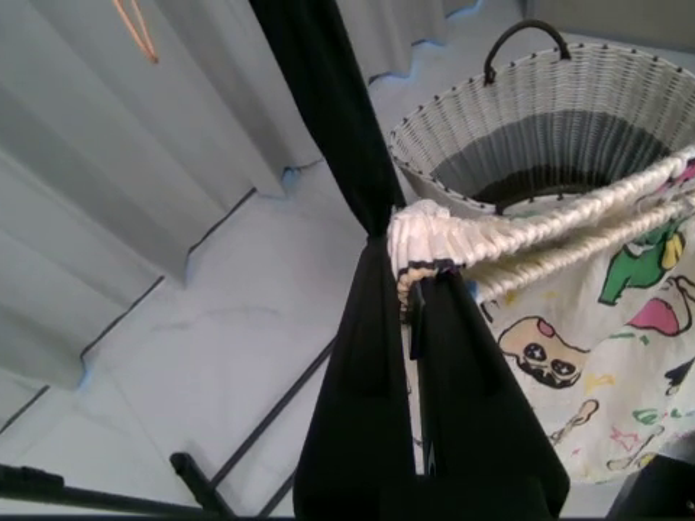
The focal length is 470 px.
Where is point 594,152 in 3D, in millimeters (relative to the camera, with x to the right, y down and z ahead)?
(501, -219, 948)

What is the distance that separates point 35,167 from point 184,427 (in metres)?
0.682

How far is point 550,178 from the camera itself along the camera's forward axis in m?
1.062

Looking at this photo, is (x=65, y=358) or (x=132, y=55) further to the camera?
(x=65, y=358)

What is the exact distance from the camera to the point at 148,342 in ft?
4.380

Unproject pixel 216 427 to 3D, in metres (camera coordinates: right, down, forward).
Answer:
(-0.311, 0.399, 1.134)

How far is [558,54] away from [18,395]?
1535 millimetres

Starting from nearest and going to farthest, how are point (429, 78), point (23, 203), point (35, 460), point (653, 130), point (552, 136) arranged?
point (653, 130), point (552, 136), point (23, 203), point (35, 460), point (429, 78)

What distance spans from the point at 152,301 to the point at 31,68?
0.675m

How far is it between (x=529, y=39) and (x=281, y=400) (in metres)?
1.384

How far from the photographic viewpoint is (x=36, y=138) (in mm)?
1032

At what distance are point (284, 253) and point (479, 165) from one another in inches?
23.91

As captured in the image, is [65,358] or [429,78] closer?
[65,358]

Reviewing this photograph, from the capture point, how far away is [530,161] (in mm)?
1031

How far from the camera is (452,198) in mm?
713

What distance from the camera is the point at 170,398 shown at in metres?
1.215

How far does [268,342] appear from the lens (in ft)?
3.992

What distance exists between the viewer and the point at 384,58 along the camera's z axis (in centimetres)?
159.0

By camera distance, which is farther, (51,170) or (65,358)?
(65,358)

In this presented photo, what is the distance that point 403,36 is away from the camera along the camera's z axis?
1561 mm

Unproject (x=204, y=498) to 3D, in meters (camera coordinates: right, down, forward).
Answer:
(-0.306, 0.513, 1.021)

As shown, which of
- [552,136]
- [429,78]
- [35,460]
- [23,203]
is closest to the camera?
[552,136]

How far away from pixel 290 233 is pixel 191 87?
0.464 meters
